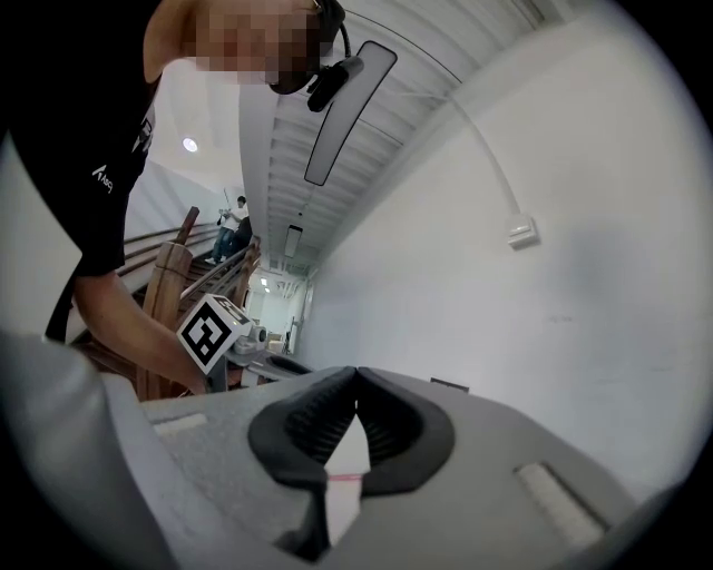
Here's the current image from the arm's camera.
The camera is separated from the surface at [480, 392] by 0.40 m.
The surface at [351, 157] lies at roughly 1.71 m from the camera.
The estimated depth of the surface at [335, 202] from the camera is 2.57 m.
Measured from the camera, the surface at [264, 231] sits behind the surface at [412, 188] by 2.31 m.
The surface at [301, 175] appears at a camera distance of 2.09 m.
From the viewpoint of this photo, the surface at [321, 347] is 2.19 m away.
